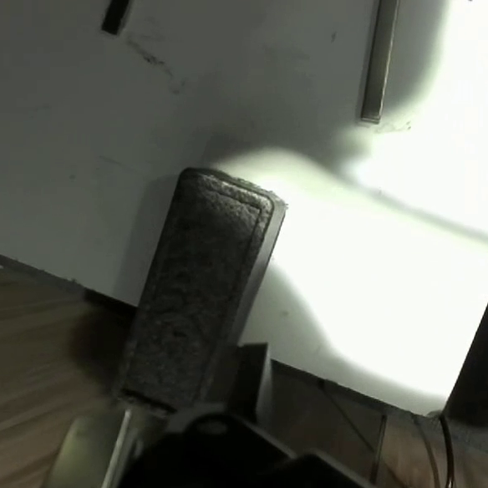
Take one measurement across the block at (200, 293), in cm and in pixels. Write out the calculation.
Physical span ~ 12.4 cm
Endpoints: (163, 415), (236, 178)
Span in pixels = sqrt((236 - 163)**2 + (415 - 178)**2) = 248 px
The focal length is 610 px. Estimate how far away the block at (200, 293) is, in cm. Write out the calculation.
Depth = focal length * physical span / span in pixels = 610 * 12.4 / 248 = 30.5 cm
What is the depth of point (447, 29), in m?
0.30
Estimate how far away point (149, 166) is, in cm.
33.2
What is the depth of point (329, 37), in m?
0.31
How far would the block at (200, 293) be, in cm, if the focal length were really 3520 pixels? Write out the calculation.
Depth = focal length * physical span / span in pixels = 3520 * 12.4 / 248 = 176.0 cm
